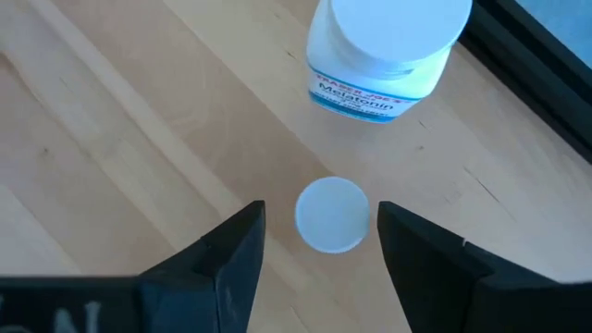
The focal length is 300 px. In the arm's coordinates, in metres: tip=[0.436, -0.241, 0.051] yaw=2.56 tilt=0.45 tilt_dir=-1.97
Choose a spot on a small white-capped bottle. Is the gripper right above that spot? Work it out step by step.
Small white-capped bottle: at (331, 215)
Where the gripper would land: (323, 215)
Error right in the picture ≈ 0.003 m
Error up in the picture ≈ 0.001 m
Picture right, in the arm's axes = (cos(yaw), sin(yaw)) = (cos(2.56), sin(2.56)) = (-0.836, 0.549)
Picture up, in the arm's axes = (-sin(yaw), cos(yaw)) = (-0.549, -0.836)
Move = error right × picture right + error up × picture up = 0.003 × (-0.836, 0.549) + 0.001 × (-0.549, -0.836) = (-0.003, 0.001) m
Goal = tip + move = (0.436, -0.241) + (-0.003, 0.001) = (0.433, -0.240) m
Distance to move = √((-0.003)² + 0.001²) = 0.003 m
Lined up (within 0.02 m)? 0.003 < 0.02, so yes
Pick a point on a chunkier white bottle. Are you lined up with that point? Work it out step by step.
Chunkier white bottle: at (388, 51)
Where the gripper would land: (323, 215)
Error right in the picture ≈ 0.017 m
Error up in the picture ≈ 0.046 m
Picture right, in the arm's axes = (cos(yaw), sin(yaw)) = (cos(2.56), sin(2.56)) = (-0.836, 0.549)
Picture up, in the arm's axes = (-sin(yaw), cos(yaw)) = (-0.549, -0.836)
Move = error right × picture right + error up × picture up = 0.017 × (-0.836, 0.549) + 0.046 × (-0.549, -0.836) = (-0.039, -0.029) m
Goal = tip + move = (0.436, -0.241) + (-0.039, -0.029) = (0.397, -0.270) m
Distance to move = √((-0.039)² + (-0.029)²) = 0.049 m
Lined up (within 0.02 m)? 0.049 ≥ 0.02, so no
